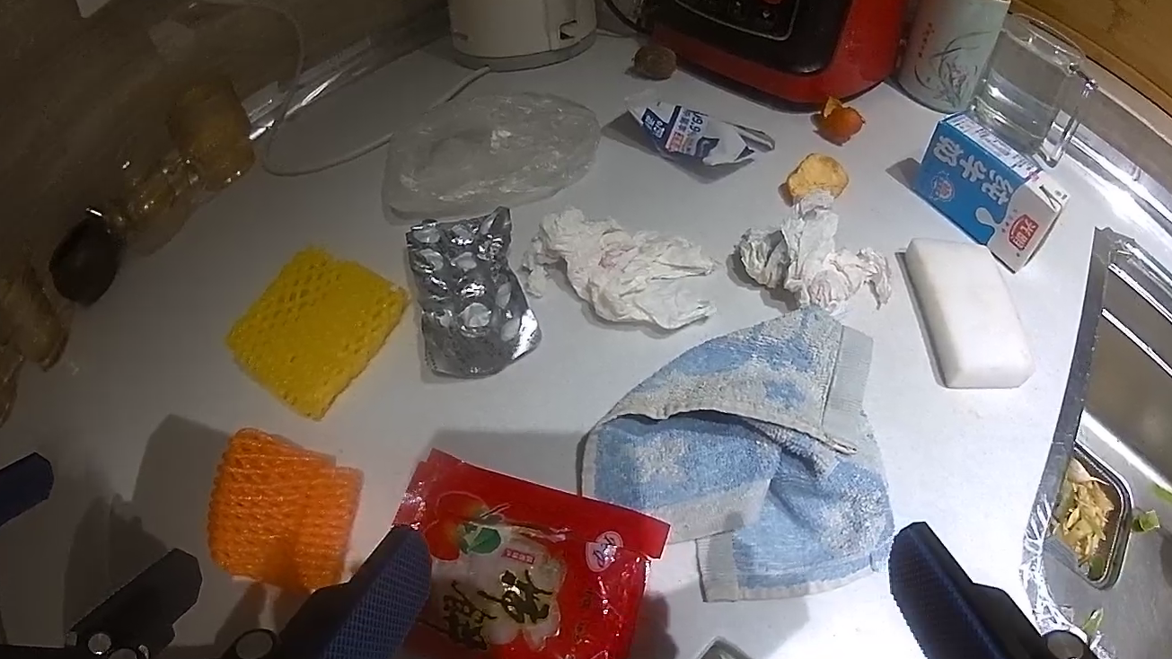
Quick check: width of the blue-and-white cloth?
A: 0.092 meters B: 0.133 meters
B
